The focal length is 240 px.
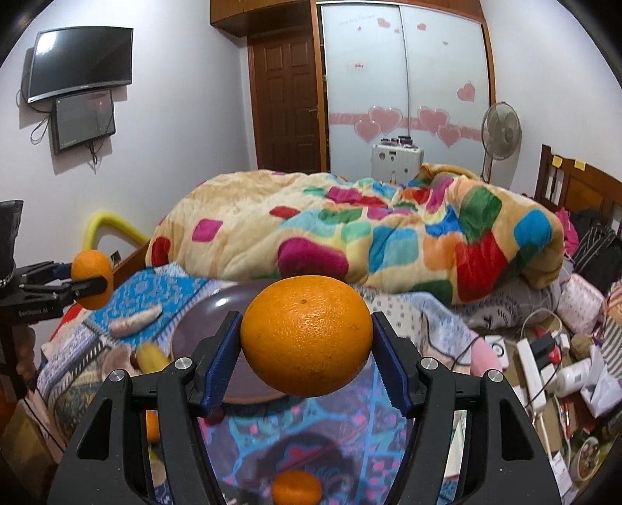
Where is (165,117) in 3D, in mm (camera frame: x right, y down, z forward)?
(-1019, -1032, 1331)

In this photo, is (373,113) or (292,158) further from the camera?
(292,158)

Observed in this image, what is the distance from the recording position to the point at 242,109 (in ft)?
7.78

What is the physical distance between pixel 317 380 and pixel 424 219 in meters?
0.77

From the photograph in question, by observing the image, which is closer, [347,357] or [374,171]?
[347,357]

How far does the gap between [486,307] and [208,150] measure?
2.28 meters

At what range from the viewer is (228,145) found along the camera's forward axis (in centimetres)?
225.9

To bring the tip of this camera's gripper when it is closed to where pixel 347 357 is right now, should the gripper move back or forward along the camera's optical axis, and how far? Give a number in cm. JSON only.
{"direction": "back", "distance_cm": 4.2}

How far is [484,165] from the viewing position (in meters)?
1.43

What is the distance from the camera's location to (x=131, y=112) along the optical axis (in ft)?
3.34

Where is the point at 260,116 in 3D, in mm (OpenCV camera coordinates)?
(-504, -1645, 2425)

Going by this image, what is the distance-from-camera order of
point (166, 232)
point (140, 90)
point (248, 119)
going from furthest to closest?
point (248, 119) → point (140, 90) → point (166, 232)

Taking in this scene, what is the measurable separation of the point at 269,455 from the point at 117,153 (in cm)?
160.1

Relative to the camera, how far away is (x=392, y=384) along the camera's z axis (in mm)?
73

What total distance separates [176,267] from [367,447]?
0.56m

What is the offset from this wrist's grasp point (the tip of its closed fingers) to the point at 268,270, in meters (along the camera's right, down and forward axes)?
(-0.079, -0.008, 0.398)

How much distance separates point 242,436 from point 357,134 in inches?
82.04

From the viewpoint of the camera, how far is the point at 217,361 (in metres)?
0.07

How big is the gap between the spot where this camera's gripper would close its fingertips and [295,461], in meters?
0.14

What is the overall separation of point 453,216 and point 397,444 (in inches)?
24.84

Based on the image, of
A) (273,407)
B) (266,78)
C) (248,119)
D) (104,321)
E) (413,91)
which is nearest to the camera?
(273,407)

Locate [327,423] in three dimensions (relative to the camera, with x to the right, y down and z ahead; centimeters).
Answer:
(2.1, 15.0, 17.9)

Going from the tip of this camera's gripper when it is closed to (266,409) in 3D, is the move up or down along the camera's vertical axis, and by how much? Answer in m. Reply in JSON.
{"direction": "down", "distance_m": 0.108}

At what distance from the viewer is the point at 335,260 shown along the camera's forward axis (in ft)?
1.63

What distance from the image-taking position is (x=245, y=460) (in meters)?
0.15

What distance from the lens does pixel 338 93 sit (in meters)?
1.66
